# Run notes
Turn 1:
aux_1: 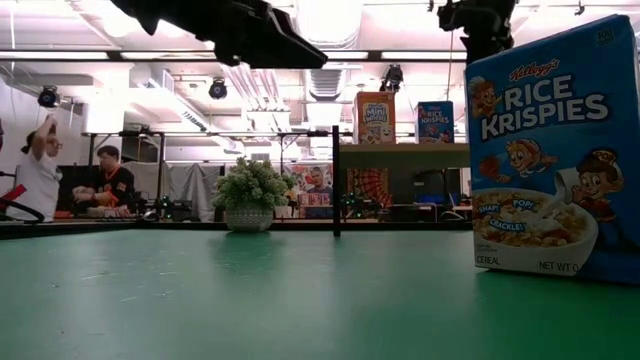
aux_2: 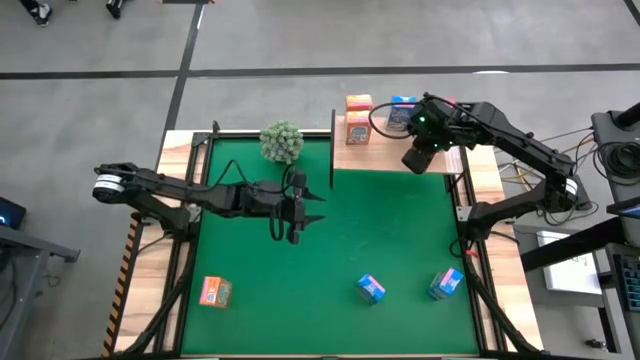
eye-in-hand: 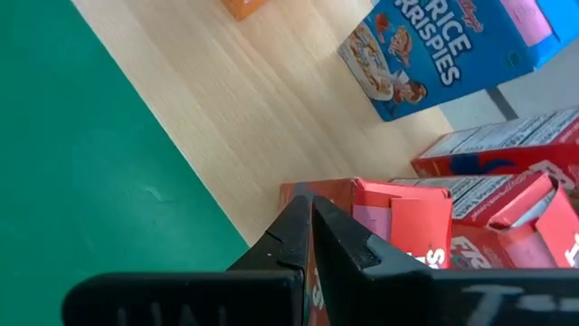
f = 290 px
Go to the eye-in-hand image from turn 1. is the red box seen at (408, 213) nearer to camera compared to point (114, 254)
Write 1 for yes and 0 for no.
1

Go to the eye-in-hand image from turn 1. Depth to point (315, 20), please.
About 23.4 centimetres

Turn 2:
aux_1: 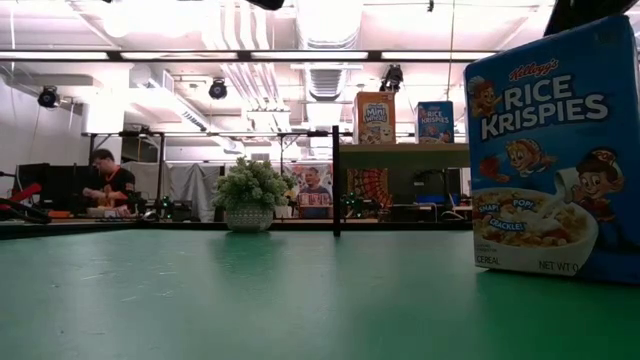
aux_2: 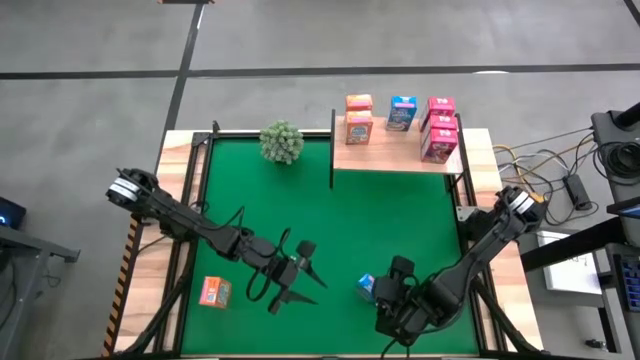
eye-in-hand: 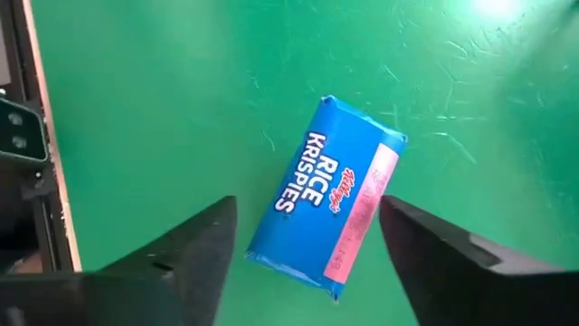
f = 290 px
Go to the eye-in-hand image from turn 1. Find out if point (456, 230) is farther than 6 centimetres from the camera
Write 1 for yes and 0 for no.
1

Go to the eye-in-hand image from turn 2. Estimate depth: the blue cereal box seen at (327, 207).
About 10.8 centimetres

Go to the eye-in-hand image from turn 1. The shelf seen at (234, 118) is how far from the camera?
About 21.4 centimetres

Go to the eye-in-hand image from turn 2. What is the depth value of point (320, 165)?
About 11.2 centimetres

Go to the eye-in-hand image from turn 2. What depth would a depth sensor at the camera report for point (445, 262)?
About 6.9 centimetres

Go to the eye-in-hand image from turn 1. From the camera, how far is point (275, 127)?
About 22.0 centimetres

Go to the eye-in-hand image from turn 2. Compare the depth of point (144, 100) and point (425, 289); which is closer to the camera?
Point (425, 289)

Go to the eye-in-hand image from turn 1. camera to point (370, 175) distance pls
About 23.3 centimetres

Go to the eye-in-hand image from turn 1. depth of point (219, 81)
About 21.4 centimetres

